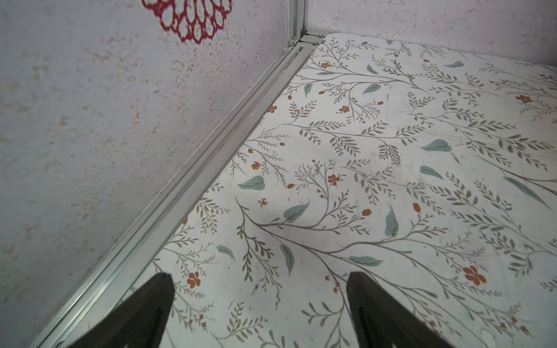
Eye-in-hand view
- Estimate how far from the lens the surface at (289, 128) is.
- 28.1 cm
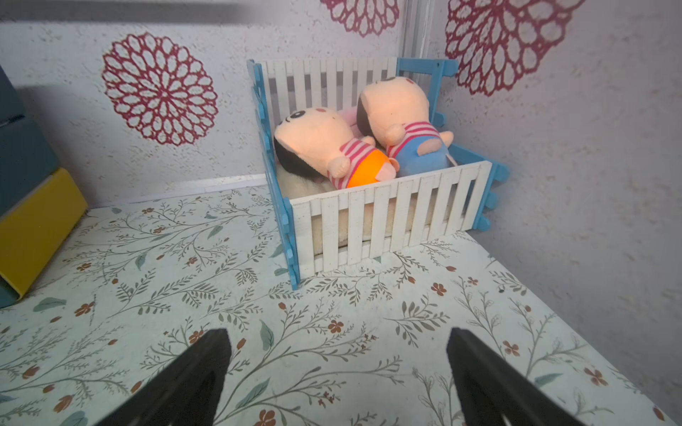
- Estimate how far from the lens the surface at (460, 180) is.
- 31.0 cm
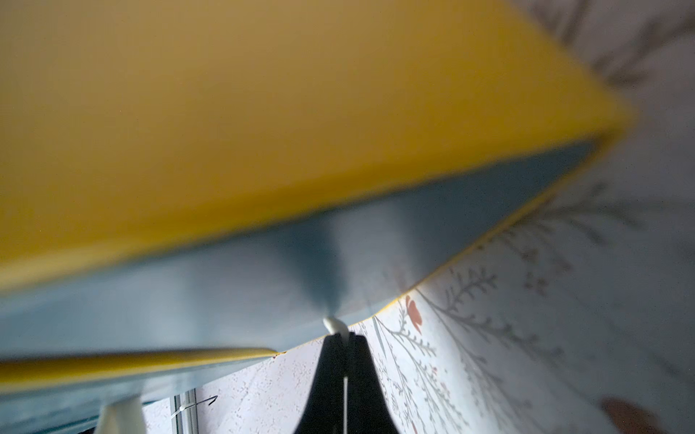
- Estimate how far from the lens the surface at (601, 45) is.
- 3.1 cm
